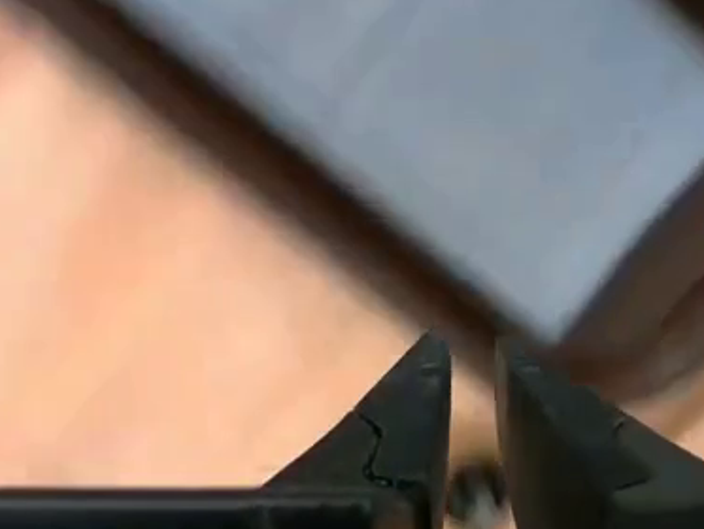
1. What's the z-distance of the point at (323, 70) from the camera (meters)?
Depth: 0.218 meters.
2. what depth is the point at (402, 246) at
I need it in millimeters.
The depth is 238 millimeters.
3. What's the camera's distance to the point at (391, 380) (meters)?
Roughly 0.085 meters from the viewpoint.
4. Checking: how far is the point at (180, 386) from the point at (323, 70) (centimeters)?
Looks like 14.0 centimeters.
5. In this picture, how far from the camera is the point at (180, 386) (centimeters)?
It's 26.2 centimeters away.
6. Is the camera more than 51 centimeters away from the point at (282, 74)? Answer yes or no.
No.
